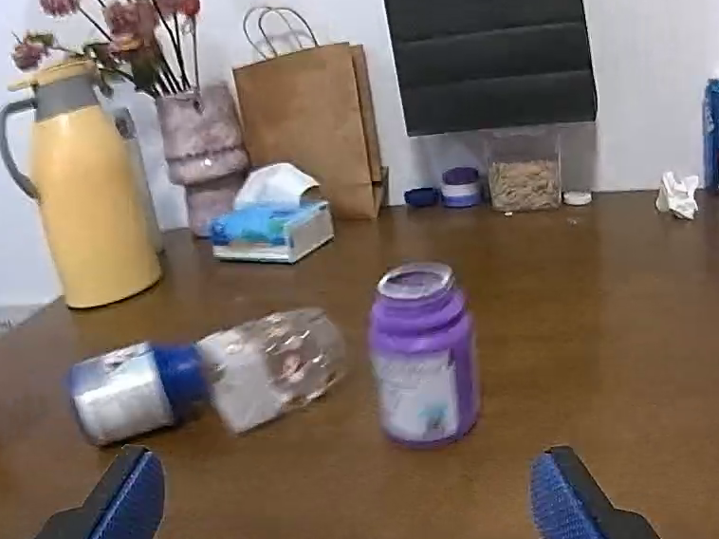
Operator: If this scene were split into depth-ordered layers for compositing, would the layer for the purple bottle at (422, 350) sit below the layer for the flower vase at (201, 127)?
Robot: no
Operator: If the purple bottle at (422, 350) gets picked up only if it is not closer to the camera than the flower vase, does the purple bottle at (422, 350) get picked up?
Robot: no
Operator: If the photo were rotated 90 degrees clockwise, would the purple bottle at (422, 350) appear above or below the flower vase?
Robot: below
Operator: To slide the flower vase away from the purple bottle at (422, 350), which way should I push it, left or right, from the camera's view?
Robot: left
